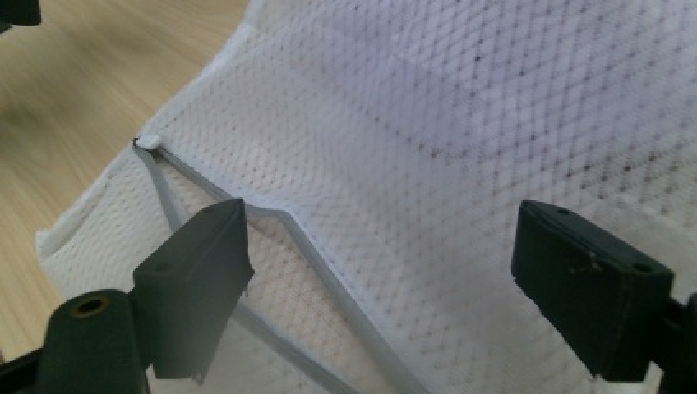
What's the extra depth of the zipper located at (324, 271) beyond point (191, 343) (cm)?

9.8 centimetres.

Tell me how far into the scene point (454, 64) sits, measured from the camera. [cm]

16.6 centimetres.

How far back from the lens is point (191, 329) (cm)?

6.7 centimetres.

